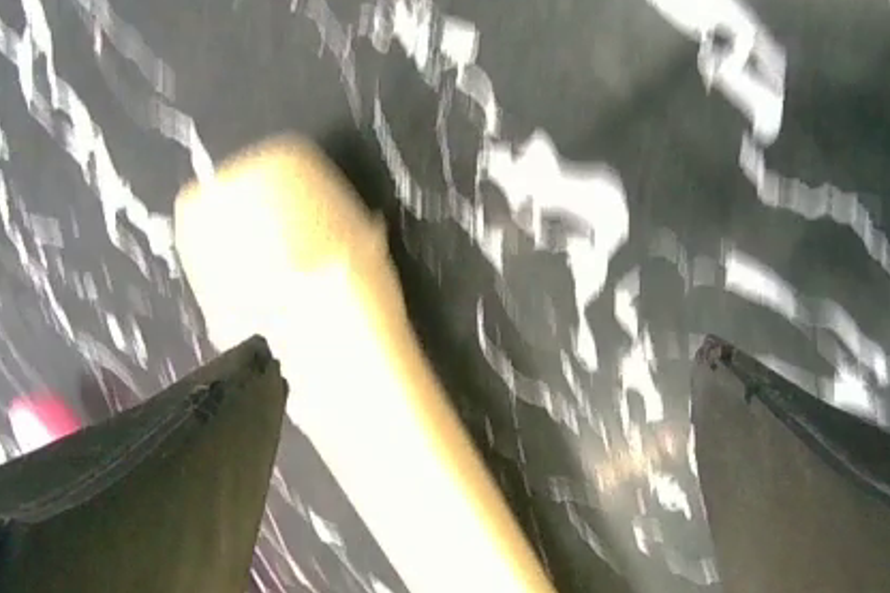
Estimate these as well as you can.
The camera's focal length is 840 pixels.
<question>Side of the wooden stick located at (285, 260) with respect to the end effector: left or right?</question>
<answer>Left.</answer>
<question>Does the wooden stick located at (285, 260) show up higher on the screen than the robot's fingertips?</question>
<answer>Yes.</answer>
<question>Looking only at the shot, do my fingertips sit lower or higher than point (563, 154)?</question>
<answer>Lower.</answer>
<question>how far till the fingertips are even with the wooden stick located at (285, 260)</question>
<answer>Approximately 0.041 m.</answer>
